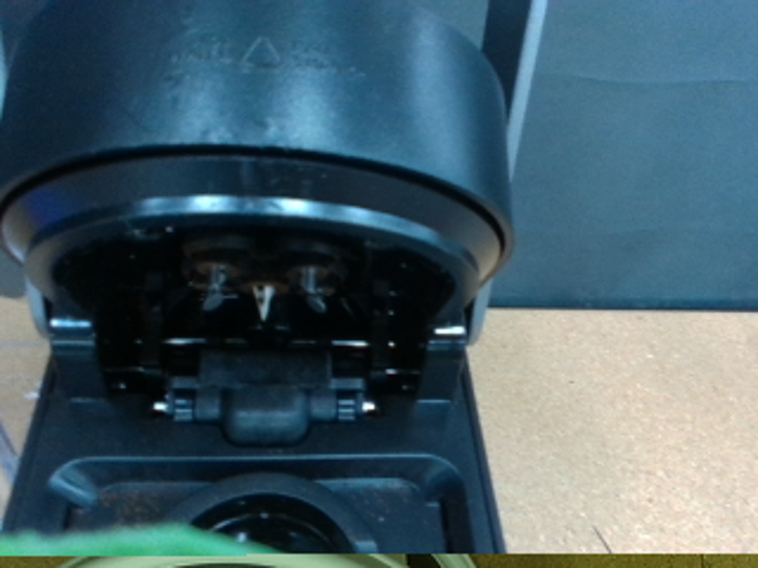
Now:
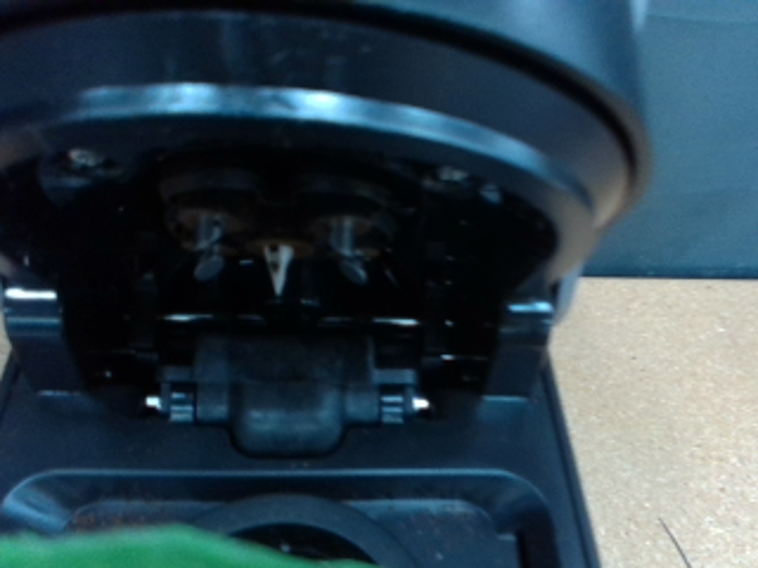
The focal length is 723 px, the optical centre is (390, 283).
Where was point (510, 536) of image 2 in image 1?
[435, 503]
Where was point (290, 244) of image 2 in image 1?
[272, 285]
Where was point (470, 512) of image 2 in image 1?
[405, 487]
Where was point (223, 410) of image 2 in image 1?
[216, 412]
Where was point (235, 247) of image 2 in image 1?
[232, 287]
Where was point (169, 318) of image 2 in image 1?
[169, 342]
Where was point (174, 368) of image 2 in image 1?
[179, 378]
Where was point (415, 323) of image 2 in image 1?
[365, 344]
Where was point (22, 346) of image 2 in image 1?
[62, 363]
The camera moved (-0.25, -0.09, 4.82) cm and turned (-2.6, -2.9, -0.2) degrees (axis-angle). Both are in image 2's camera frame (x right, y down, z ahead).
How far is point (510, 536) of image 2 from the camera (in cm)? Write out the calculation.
Same point in image 1: (435, 503)
Lens distortion: small
With the camera's turn undone = (435, 503) rotated by (2.6, 2.9, 0.2) degrees = (470, 469)
Parallax in y = 469 - 536 = -67 px
Pixels from centre = 469 - 283 = 186 px
Depth = (focal length * move down - pixels from centre * move ahead) / parallax = (723 * (-0.09) - 186 * 4.82) / (-67) = (-65.07 - 896.52) / (-67) = -961.59 / (-67) = 14.4 cm
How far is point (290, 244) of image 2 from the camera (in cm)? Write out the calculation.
Same point in image 1: (272, 285)
Lens distortion: small
With the camera's turn undone = (272, 285) rotated by (2.6, 2.9, 0.2) degrees = (309, 252)
Parallax in x = 309 - 290 = 19 px
Pixels from centre = 309 - 390 = -81 px
Depth = (focal length * move right - pixels from centre * move ahead) / parallax = (723 * (-0.25) - (-81) * 4.82) / 19 = (-180.75 - (-390.42)) / 19 = 209.67 / 19 = 11.0 cm
